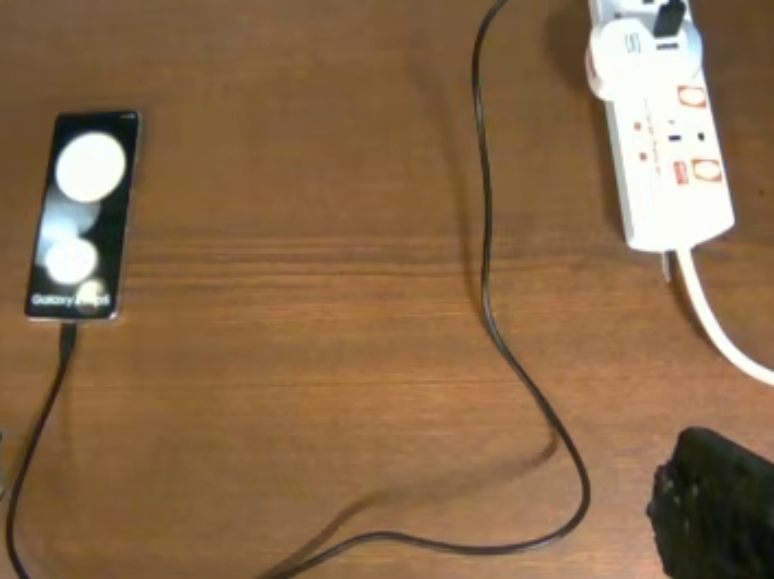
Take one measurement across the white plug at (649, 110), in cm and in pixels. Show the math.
Physical span ≈ 6.9 cm
Edges: (609, 118), (708, 99)
Span in pixels = √((708 − 609)² + (118 − 99)²) = 101 px
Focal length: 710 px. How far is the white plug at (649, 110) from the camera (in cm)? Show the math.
Distance from the camera = focal length × physical span ÷ span in pixels = 710 × 6.9 ÷ 101 = 48.5 cm
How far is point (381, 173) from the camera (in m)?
0.520
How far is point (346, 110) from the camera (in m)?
0.542
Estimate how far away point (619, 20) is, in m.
0.472
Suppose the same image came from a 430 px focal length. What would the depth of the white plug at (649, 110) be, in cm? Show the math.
Distance from the camera = focal length × physical span ÷ span in pixels = 430 × 6.9 ÷ 101 = 29.4 cm
